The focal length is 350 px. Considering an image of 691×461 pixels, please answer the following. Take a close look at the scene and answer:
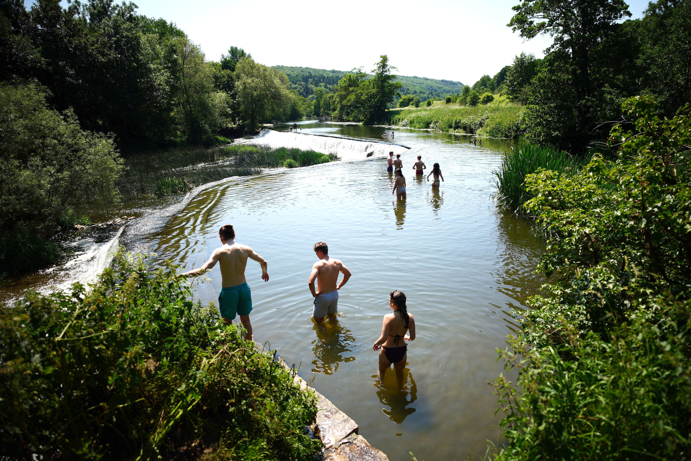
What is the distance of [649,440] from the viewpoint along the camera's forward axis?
195cm

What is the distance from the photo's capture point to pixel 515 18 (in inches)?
752

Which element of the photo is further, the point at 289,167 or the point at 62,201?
the point at 289,167

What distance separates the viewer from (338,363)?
538 cm

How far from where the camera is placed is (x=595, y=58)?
1833 centimetres

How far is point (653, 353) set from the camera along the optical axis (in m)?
2.22

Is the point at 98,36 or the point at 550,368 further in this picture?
the point at 98,36

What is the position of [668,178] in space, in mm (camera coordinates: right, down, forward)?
(2996, -479, 3234)

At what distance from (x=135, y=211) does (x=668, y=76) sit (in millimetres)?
26457

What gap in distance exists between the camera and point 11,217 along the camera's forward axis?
10023 millimetres

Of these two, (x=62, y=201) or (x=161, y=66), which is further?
(x=161, y=66)

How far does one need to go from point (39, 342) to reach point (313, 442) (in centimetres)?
223

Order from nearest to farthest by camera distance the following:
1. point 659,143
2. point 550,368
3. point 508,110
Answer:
point 550,368
point 659,143
point 508,110

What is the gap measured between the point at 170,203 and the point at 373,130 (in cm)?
4729

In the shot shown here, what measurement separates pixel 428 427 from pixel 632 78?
74.0ft

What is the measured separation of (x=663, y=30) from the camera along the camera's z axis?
2622 cm

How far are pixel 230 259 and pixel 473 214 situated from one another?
9399 mm

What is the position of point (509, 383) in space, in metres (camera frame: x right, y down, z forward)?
(1.18, 1.10, 2.50)

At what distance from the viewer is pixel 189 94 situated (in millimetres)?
36719

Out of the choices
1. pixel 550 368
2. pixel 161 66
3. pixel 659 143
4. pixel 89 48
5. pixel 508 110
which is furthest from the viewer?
pixel 508 110

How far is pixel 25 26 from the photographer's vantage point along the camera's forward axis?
22.7 metres

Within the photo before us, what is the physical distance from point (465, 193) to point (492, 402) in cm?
1191

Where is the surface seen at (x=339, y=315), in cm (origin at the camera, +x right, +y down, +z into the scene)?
(-12, 161, 664)
